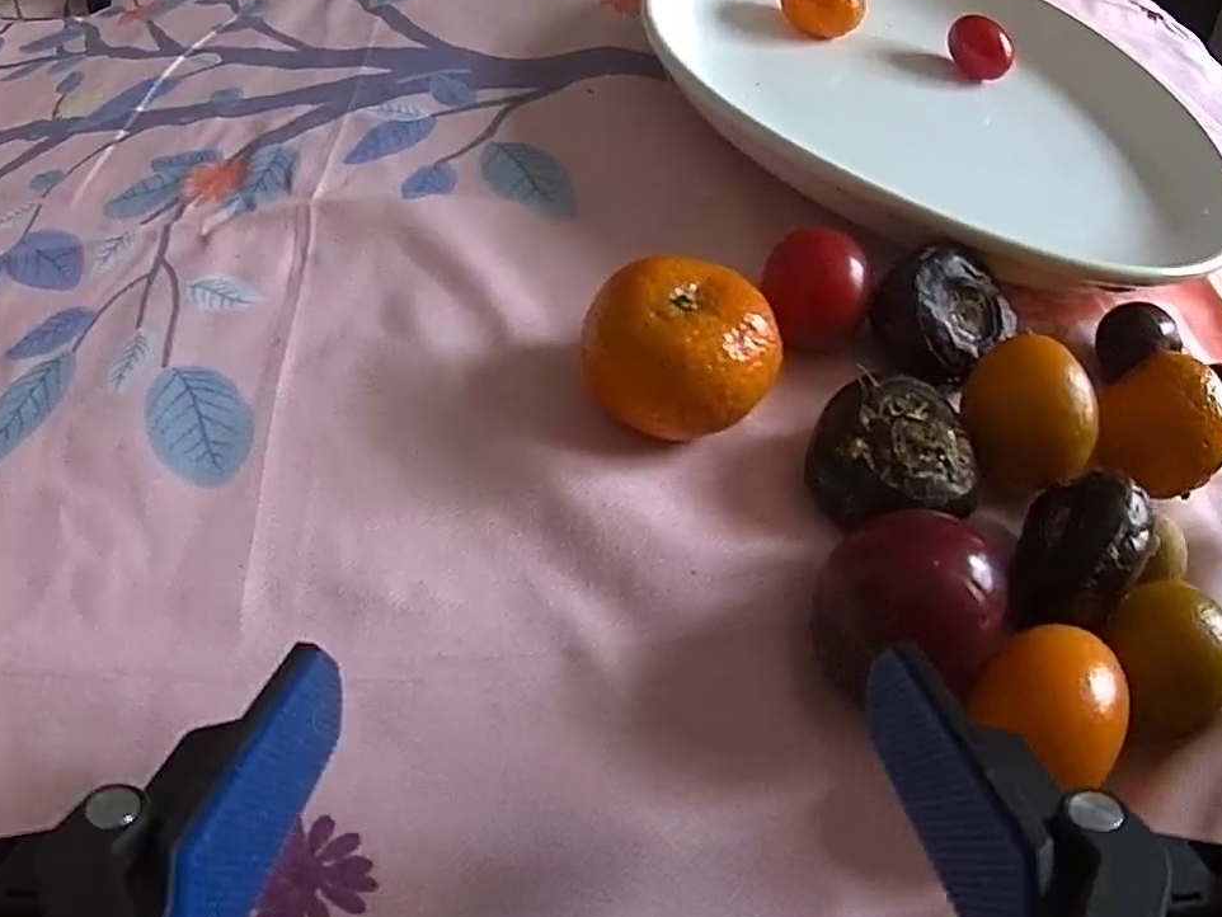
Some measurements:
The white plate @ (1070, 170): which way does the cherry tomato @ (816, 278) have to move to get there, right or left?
right
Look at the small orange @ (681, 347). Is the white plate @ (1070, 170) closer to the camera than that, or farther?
farther
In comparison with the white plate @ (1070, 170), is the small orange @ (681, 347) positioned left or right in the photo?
left
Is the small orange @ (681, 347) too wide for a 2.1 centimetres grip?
yes
